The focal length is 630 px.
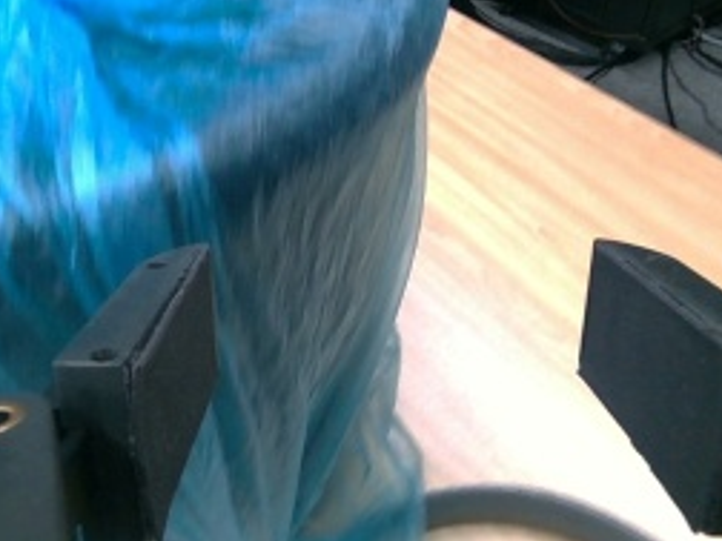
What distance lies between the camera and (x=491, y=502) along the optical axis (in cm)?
33.0

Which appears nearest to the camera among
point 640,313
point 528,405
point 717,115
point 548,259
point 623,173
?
point 640,313

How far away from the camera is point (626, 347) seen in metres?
0.093

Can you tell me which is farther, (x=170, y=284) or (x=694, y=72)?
(x=694, y=72)

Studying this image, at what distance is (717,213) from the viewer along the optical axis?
0.483m

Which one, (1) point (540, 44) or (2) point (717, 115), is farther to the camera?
(1) point (540, 44)

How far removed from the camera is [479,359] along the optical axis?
403 millimetres

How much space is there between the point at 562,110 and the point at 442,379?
0.314m

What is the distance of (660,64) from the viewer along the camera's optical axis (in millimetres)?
1799

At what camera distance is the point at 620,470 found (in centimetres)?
35.3

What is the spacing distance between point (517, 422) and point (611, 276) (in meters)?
0.296

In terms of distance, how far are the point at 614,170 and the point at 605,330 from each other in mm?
463

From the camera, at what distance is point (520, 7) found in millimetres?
1834

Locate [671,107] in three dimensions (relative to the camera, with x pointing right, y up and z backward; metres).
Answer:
(0.835, 0.441, -1.669)

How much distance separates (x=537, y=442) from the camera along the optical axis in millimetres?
365

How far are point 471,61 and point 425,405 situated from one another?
0.395m

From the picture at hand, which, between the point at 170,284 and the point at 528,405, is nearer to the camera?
the point at 170,284

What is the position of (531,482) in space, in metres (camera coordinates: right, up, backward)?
(0.094, -0.117, -0.350)

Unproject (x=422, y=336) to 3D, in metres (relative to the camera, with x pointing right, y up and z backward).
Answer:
(0.040, -0.043, -0.414)

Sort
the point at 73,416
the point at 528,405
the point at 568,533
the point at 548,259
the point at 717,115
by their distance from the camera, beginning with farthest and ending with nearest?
1. the point at 717,115
2. the point at 548,259
3. the point at 528,405
4. the point at 568,533
5. the point at 73,416

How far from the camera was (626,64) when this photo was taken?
1.804m

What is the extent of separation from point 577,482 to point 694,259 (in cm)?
20.3
